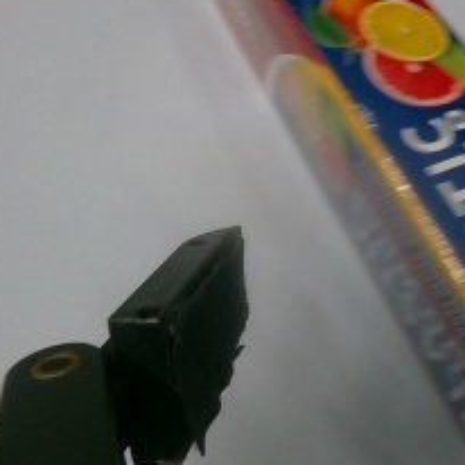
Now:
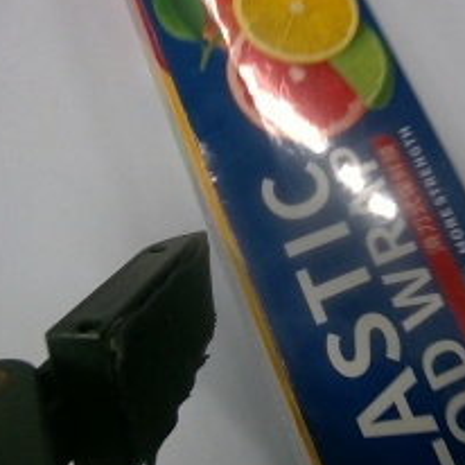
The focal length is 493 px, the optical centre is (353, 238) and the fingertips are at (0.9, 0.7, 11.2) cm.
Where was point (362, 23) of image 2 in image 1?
[450, 39]
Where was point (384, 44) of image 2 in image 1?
out of view
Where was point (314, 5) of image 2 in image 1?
[416, 29]
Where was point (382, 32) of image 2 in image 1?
[464, 45]
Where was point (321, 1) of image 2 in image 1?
[420, 26]
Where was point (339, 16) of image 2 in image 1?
[434, 35]
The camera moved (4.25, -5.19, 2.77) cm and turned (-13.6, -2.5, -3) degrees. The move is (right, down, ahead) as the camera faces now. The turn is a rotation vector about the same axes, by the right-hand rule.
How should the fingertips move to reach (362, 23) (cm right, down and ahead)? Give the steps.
Match in image 1: (450, 39)
Lens distortion: small
Corrected for the turn = (450, 39) rotated by (13.6, 2.5, 3) degrees = (503, -111)
Shift in x = 503 - 362 = 141 px
Pixels from centre = 503 - 353 = 150 px
Depth = (focal length * move right - pixels from centre * move ahead) / shift = (493 * 4.25 - 150 * 2.77) / 141 = (2095.25 - 415.5) / 141 = 1679.75 / 141 = 11.9 cm
Right of the camera = (x - centre x) * depth / focal length = (362 - 353) * 11.9 / 493 = 0.2 cm
Down from the camera = (y - centre y) * depth / focal length = (23 - 238) * 11.9 / 493 = -5.2 cm
Offset = (right, down, depth) - fingertips = (0.2, -5.2, 11.9) - (0.9, 0.7, 11.2) = (-0.7, -5.9, 0.7) cm
Is that point where the fingertips would close? no
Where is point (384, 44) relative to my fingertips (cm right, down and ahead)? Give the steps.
Match in image 1: out of view, so can't triangulate
Estimated depth: about 11.7 cm
Right of the camera = (x - centre x) * depth / focal length = (384 - 353) * 11.7 / 493 = 0.7 cm
Down from the camera = (y - centre y) * depth / focal length = (44 - 238) * 11.7 / 493 = -4.6 cm
Offset = (right, down, depth) - fingertips = (0.7, -4.6, 11.7) - (0.9, 0.7, 11.2) = (-0.2, -5.3, 0.5) cm
Is that point where the fingertips would close? no
